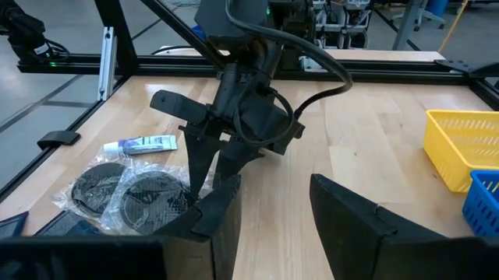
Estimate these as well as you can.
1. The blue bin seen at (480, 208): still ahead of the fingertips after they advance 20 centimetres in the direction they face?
Nope.
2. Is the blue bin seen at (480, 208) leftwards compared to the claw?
Nope.
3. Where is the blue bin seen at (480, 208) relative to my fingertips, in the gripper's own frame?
Right by 22.0 centimetres, down by 9.6 centimetres, forward by 11.5 centimetres.
